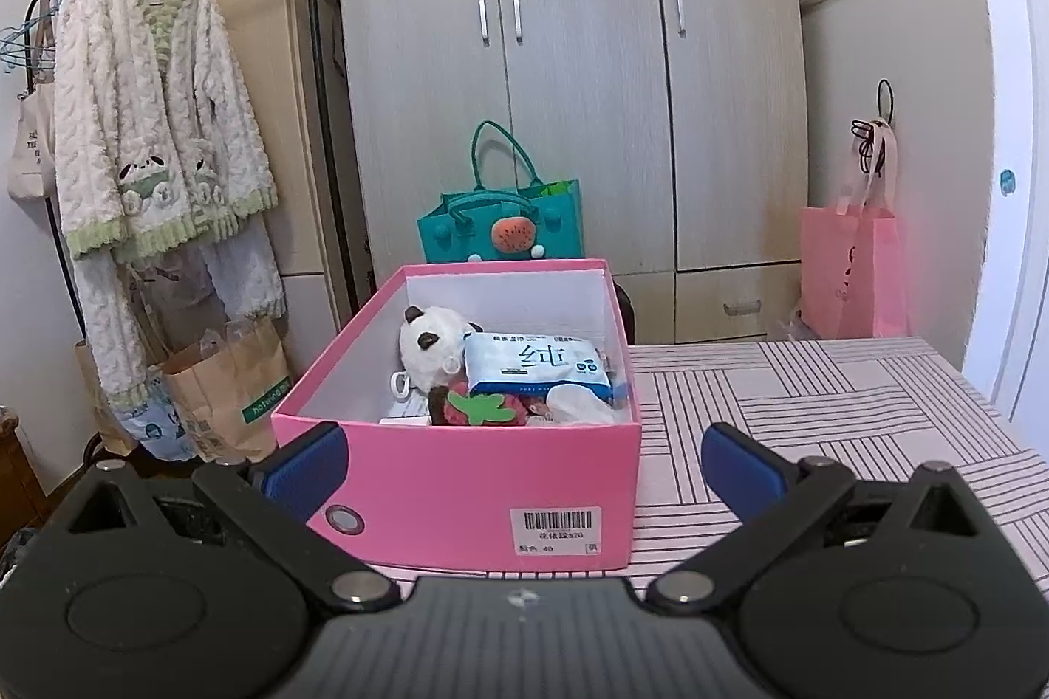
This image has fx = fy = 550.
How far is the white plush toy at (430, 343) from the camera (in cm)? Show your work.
True size ~ 7.8 cm
Edges: (412, 383), (448, 308)
Apparent size = sqrt((448 - 412)**2 + (383 - 308)**2) = 83 px
Depth = focal length * true size / apparent size = 550 * 7.8 / 83 = 51.7 cm
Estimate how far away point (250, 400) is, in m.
1.201
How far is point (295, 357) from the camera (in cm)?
150.4
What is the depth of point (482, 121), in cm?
116.2
